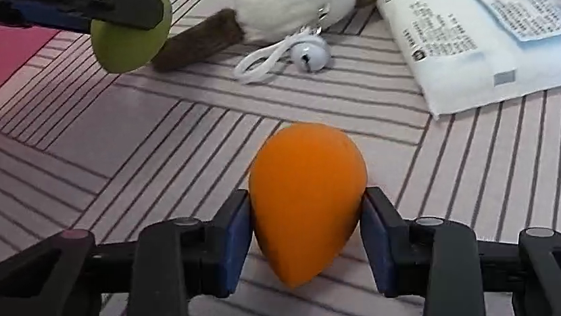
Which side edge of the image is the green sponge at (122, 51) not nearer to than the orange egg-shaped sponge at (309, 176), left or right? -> right
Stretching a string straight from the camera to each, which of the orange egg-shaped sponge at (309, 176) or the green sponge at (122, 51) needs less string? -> the orange egg-shaped sponge
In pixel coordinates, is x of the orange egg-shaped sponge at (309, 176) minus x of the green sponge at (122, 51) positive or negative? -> positive
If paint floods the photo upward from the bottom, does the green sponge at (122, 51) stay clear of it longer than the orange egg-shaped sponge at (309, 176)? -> yes
